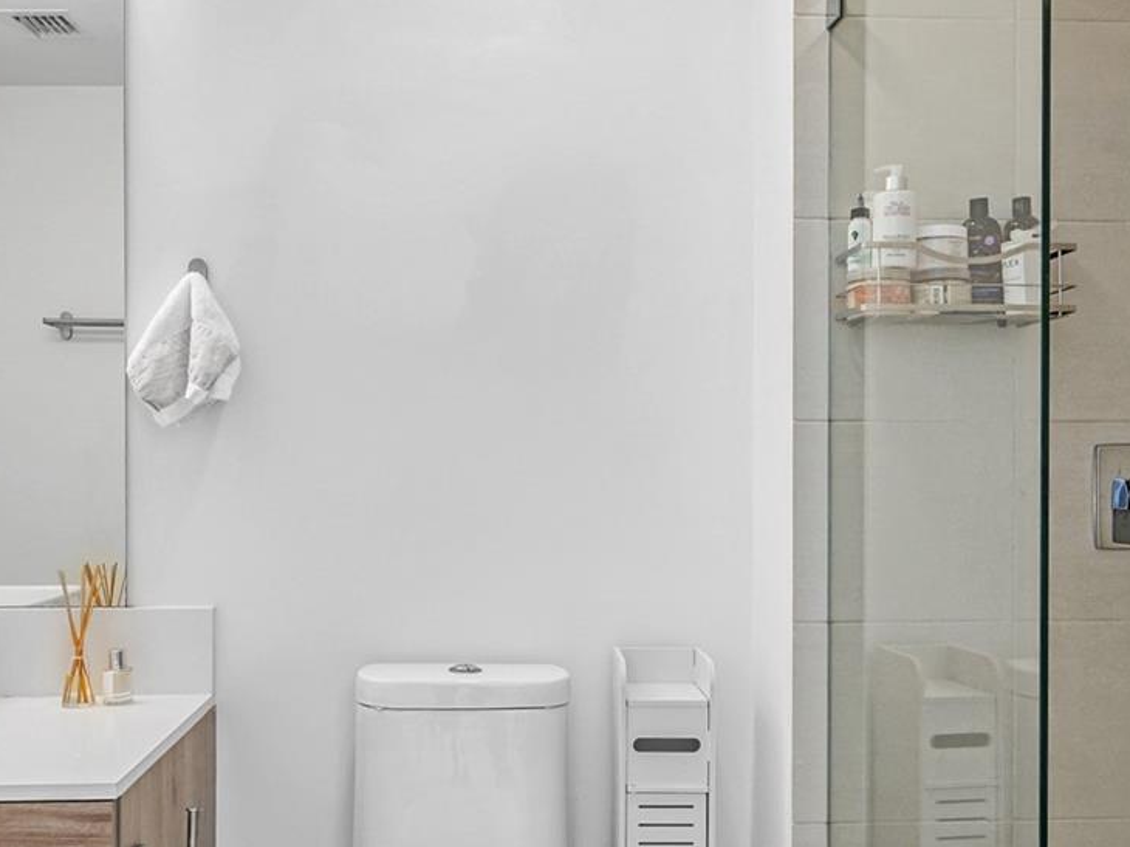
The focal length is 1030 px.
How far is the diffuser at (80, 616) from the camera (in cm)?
169.5
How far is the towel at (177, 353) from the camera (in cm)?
173.5
